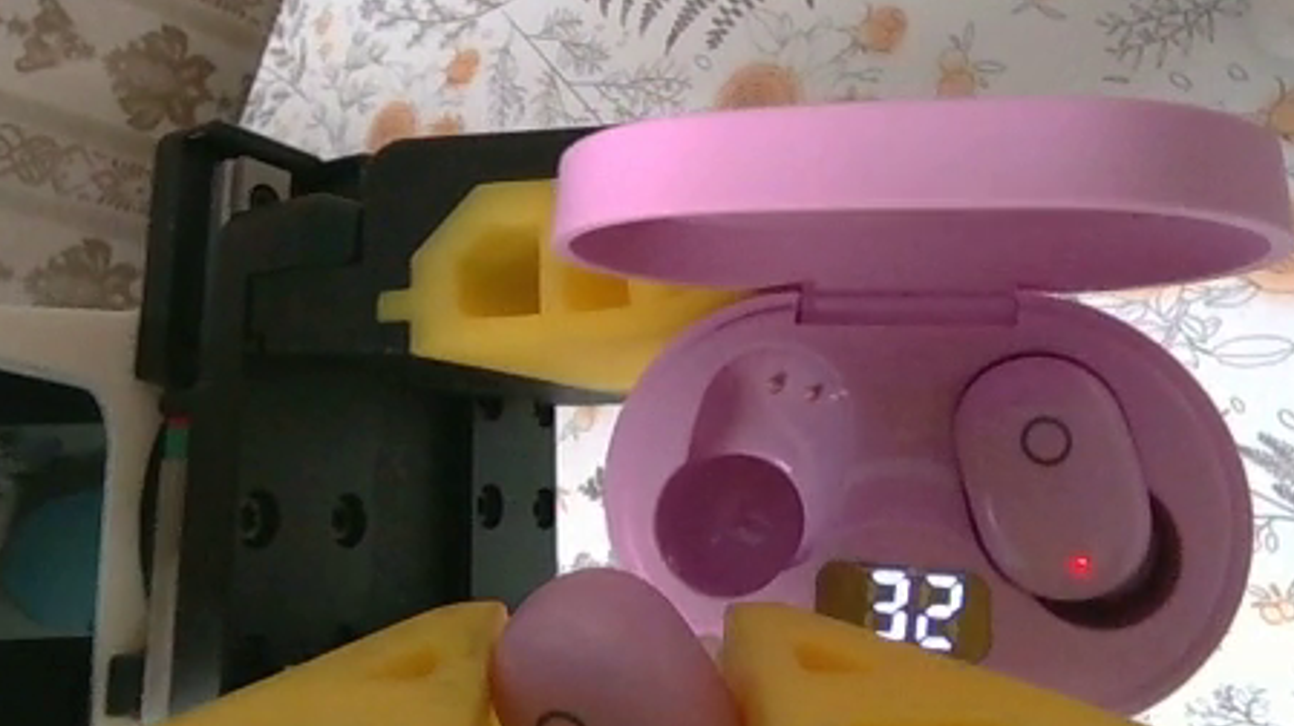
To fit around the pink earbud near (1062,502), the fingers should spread 1.5 cm.
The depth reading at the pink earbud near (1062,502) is 9.9 cm.
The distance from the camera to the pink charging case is 11.1 cm.
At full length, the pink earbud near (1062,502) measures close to 2.2 cm.
